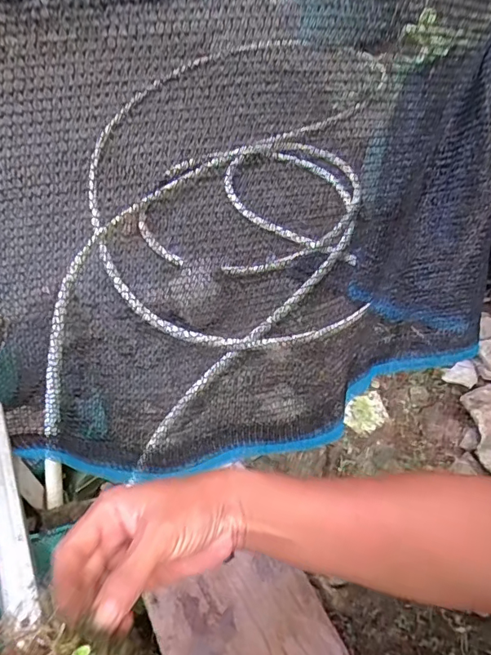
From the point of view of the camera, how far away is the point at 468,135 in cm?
60.0

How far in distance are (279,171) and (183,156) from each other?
95 millimetres

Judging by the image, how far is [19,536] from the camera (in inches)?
15.53

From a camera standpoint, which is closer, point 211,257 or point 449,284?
point 211,257

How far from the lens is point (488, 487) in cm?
31.3

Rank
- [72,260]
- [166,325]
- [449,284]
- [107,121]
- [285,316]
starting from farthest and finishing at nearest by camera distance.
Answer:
[449,284] → [285,316] → [166,325] → [72,260] → [107,121]

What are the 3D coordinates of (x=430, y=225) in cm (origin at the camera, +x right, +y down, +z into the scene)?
(26.4, -14.5, 66.2)

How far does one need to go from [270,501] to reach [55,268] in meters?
0.278

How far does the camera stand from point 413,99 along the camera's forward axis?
48.3 cm

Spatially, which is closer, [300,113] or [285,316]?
[300,113]

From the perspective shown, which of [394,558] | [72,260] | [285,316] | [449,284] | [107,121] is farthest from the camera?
[449,284]

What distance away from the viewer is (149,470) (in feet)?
1.751

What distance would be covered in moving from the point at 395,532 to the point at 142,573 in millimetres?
160

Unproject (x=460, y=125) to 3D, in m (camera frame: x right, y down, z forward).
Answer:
(0.276, -0.260, 0.595)

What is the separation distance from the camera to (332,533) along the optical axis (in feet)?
0.992

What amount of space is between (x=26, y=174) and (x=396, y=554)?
396 millimetres

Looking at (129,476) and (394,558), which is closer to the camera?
(394,558)

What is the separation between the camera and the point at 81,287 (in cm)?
43.4

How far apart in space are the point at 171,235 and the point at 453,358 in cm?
51.8

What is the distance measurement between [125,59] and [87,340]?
0.832 feet

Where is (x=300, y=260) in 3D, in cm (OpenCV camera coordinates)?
(6.0, -7.2, 50.3)

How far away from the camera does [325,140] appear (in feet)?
1.482

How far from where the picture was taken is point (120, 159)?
39.4cm
